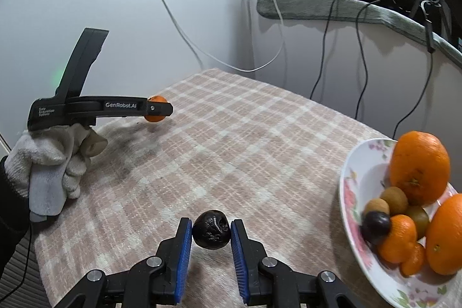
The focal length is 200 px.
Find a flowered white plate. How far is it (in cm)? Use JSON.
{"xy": [364, 177], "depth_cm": 14.2}
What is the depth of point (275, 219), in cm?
15.7
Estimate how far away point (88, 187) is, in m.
0.215
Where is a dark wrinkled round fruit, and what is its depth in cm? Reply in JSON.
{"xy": [210, 231], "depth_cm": 11.5}
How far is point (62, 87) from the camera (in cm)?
13.0
